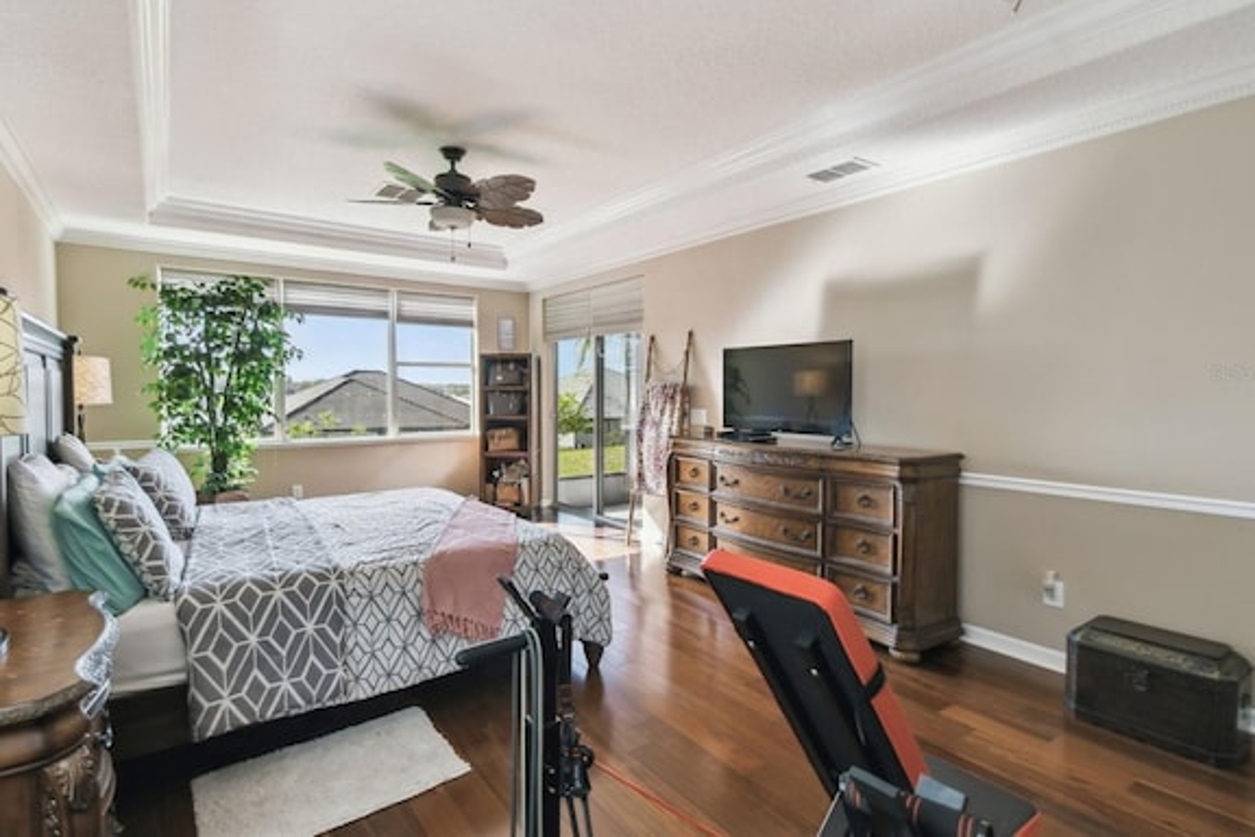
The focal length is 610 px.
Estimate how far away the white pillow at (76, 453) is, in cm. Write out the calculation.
Edge pixels: (53, 439), (93, 467)
Actual span: about 24.2 cm
Span in pixels = sqrt((93 - 53)^2 + (467 - 439)^2) = 49 px
Depth = focal length * actual span / span in pixels = 610 * 24.2 / 49 = 301.3 cm
